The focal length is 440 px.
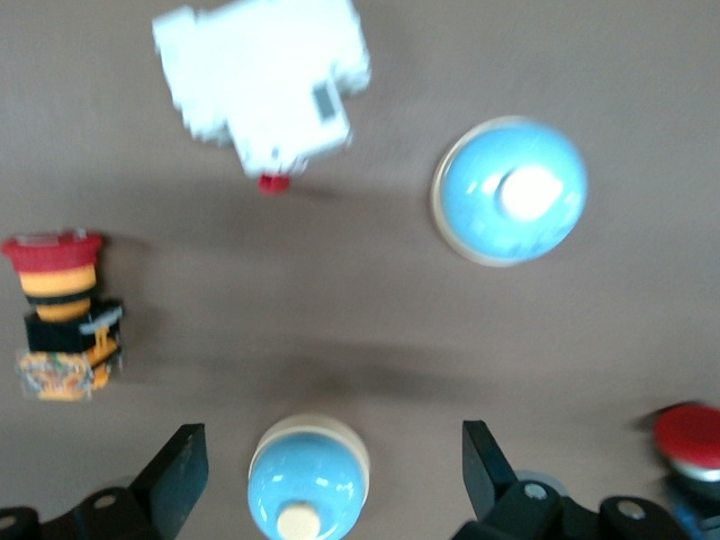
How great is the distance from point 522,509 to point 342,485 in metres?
0.127

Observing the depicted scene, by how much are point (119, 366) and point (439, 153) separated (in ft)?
0.642

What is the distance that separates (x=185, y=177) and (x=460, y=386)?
172 millimetres

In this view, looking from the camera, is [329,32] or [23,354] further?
[23,354]

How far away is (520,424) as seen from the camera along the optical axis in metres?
0.226

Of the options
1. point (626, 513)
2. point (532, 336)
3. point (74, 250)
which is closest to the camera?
point (626, 513)

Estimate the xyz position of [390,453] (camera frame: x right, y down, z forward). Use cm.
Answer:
(1.5, 9.8, 23.3)

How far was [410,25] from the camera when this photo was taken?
0.193m

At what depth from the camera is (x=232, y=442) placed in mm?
236

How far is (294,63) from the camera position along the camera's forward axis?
0.165 metres

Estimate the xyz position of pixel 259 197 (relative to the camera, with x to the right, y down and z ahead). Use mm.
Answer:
(-50, -36, 210)

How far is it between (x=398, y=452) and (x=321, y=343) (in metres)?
0.073

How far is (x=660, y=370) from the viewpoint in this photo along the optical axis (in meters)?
0.217

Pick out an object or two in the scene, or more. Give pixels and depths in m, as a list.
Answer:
- red push button (691, 439): 0.200 m

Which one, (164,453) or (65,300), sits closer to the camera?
(164,453)

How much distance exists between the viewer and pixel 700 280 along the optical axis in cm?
20.8

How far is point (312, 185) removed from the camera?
0.681 feet

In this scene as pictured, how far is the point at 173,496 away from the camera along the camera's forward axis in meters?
0.123
